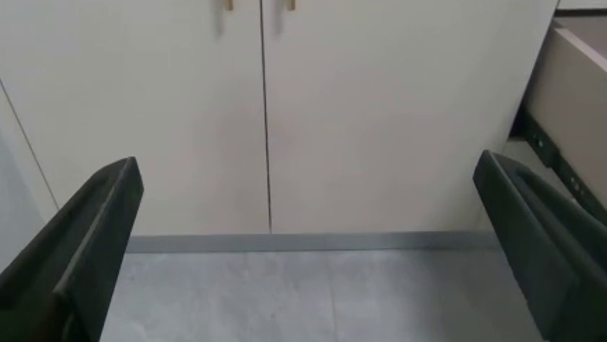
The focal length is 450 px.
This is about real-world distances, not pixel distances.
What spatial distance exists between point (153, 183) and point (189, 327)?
301 millimetres

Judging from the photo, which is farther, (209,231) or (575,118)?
(209,231)

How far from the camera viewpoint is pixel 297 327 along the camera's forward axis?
88.7 centimetres

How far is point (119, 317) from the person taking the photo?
0.883 meters

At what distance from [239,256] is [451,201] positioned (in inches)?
18.20

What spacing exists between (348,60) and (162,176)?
1.257ft

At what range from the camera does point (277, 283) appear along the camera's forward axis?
959 millimetres

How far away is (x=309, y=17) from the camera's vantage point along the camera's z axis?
2.078 ft

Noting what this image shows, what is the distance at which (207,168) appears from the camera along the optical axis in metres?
0.797

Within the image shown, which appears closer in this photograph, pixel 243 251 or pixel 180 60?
pixel 180 60

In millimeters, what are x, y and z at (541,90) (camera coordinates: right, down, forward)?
(362, -122, 715)

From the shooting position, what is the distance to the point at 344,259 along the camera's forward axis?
3.301 ft

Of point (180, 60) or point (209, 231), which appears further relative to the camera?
point (209, 231)

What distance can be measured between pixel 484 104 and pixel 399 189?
20.9 centimetres

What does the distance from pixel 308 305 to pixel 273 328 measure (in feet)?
0.288

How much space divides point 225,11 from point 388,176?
404 millimetres

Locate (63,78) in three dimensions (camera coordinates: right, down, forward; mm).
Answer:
(-364, -141, 668)

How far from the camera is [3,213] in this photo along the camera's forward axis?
72.3 cm

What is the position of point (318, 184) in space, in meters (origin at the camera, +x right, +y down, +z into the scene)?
(0.025, 0.026, 0.836)

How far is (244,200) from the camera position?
85.3 centimetres

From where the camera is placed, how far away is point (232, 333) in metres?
0.872
